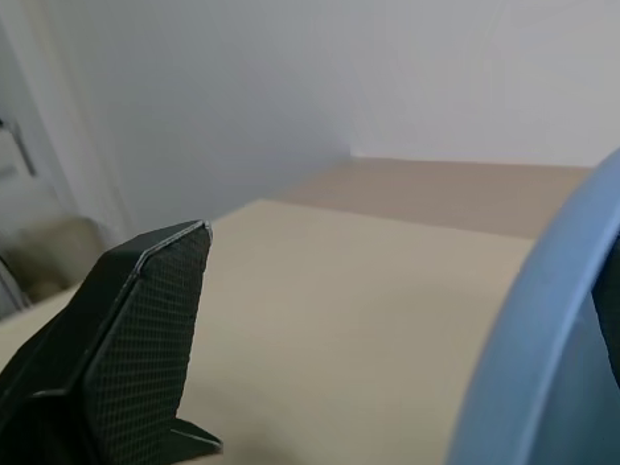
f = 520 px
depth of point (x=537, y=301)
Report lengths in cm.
7.9 centimetres
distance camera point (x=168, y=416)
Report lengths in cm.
8.0 centimetres
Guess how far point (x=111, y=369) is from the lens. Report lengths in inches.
2.5 inches
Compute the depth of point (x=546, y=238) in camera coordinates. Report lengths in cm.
8.7 centimetres
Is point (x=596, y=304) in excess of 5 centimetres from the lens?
yes
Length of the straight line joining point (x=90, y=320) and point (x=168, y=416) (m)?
0.023 metres
